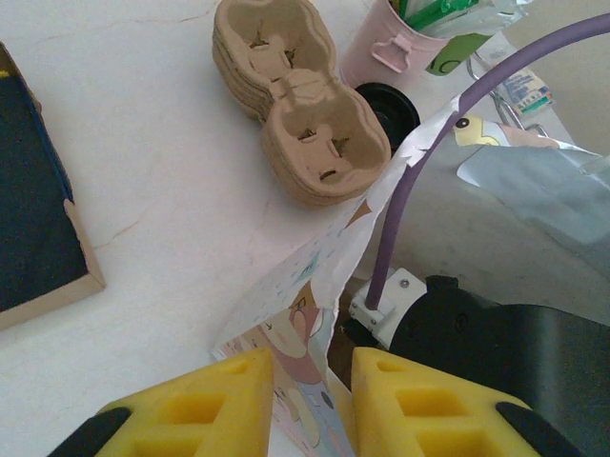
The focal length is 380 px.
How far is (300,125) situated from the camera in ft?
1.182

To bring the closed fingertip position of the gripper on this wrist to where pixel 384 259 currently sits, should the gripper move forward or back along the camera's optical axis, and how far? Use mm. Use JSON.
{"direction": "forward", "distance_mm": 95}

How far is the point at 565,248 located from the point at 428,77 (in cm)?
41.5

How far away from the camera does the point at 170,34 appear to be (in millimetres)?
411

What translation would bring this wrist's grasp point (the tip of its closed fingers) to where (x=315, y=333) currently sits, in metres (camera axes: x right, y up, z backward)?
(0.001, 0.004, -0.017)

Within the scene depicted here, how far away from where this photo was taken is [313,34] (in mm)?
366

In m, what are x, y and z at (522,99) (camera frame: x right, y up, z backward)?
(0.329, 0.195, -0.562)

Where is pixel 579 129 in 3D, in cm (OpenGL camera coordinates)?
(46.8, 16.8, -63.5)

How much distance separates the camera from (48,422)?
27.1 centimetres

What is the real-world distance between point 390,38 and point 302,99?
127 mm

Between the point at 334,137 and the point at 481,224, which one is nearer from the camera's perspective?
the point at 481,224

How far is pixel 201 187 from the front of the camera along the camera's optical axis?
367 millimetres

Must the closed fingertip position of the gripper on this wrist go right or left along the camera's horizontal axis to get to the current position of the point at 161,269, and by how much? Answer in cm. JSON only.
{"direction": "left", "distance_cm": 12.9}

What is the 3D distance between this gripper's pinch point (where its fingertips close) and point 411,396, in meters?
0.029

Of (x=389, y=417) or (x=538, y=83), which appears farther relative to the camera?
(x=538, y=83)

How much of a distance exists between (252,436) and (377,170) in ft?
0.982

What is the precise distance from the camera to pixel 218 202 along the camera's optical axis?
1.205 ft

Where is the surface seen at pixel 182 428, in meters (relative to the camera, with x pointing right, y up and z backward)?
(-0.019, -0.032, -0.059)

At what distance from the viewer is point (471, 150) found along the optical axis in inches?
6.29

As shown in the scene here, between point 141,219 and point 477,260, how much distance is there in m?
0.278

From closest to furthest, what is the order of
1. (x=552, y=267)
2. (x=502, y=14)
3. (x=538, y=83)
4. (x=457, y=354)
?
(x=457, y=354)
(x=552, y=267)
(x=502, y=14)
(x=538, y=83)

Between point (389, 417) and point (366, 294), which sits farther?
point (366, 294)

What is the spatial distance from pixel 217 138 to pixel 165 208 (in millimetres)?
94

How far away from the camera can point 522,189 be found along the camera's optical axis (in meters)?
0.167

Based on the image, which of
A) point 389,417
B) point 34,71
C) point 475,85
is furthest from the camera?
point 34,71

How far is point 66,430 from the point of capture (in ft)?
0.896

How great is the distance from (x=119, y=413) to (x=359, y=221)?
7.6cm
